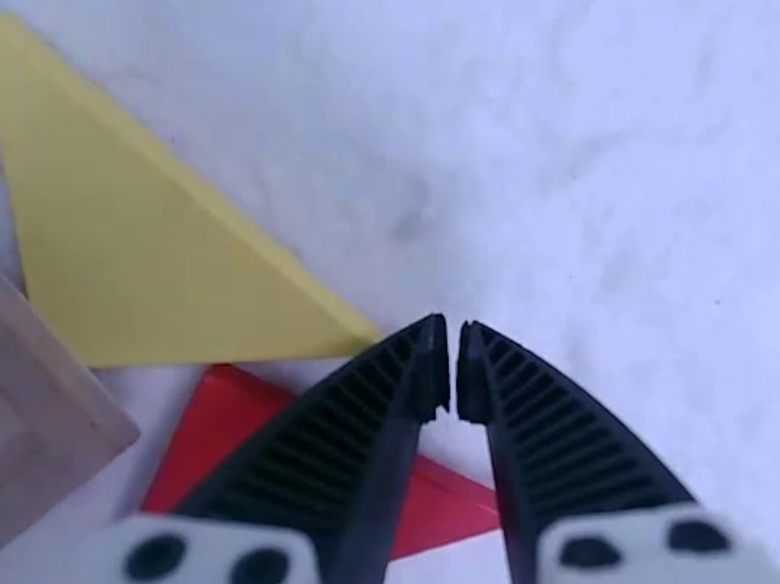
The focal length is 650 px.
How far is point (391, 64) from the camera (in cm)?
12.9
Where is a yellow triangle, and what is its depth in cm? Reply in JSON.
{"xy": [131, 247], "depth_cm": 12.6}
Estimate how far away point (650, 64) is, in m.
0.129
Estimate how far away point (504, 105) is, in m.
0.130
